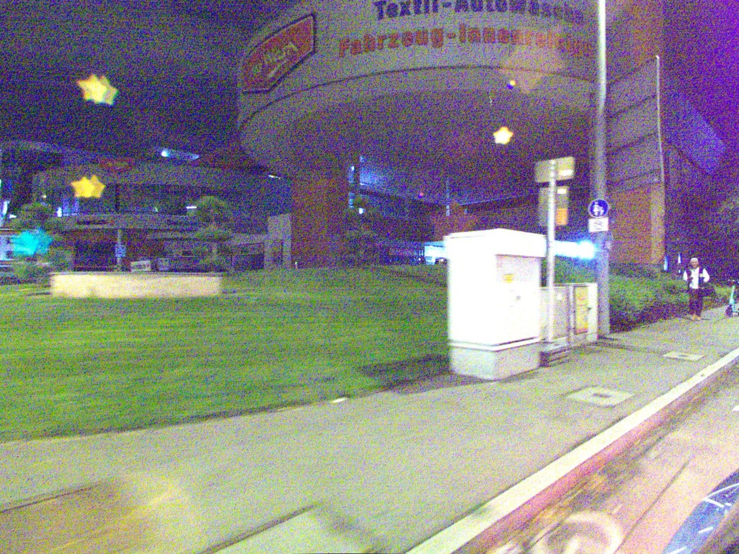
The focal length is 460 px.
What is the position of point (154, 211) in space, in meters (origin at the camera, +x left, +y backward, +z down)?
(23.31, -48.52, -6.86)

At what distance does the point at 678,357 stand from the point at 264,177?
5192 cm

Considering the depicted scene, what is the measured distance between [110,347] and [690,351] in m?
9.24

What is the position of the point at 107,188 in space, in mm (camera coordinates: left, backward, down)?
(32454, -55372, -10551)

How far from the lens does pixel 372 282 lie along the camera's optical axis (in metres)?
12.9

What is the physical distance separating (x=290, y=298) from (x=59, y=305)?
4073 millimetres

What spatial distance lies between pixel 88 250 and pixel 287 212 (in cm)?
2776

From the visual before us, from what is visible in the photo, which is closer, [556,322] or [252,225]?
[556,322]

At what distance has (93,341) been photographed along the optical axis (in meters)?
5.41

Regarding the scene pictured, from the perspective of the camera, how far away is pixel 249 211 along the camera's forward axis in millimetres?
53386

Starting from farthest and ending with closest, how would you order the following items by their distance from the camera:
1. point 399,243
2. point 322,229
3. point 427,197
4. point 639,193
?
point 427,197 > point 399,243 > point 322,229 > point 639,193

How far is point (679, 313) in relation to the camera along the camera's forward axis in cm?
1559

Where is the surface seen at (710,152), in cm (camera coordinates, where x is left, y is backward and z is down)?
(-3258, -4527, -1146)

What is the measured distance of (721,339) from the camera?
32.3ft

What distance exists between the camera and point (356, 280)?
13254 millimetres

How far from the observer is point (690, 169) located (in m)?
41.3

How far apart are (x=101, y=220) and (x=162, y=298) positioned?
48404 millimetres

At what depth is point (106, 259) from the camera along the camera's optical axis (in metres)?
59.1

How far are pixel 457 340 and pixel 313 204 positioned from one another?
142 feet

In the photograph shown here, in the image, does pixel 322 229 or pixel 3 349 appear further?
pixel 322 229

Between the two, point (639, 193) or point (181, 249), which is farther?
point (181, 249)

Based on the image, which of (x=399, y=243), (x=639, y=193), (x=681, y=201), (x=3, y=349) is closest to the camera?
(x=3, y=349)

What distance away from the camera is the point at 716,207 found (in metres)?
32.0
